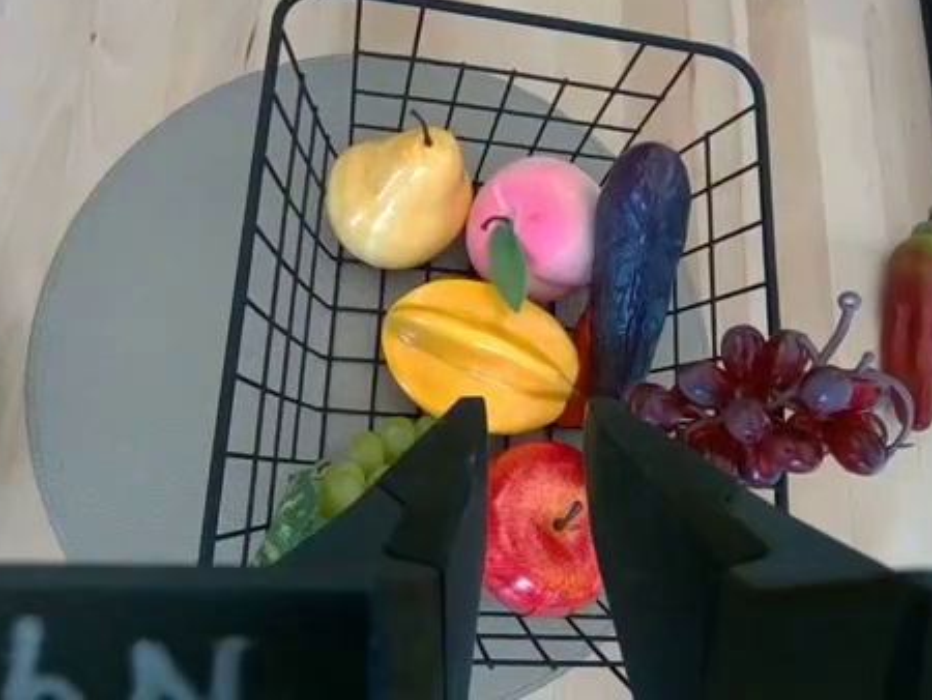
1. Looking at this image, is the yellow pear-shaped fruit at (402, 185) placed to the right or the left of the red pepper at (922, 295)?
left
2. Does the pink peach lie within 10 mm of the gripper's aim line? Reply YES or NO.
NO
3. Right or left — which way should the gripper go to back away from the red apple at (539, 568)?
left
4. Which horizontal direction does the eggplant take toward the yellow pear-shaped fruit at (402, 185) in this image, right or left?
left
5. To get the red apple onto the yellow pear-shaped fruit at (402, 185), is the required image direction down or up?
up
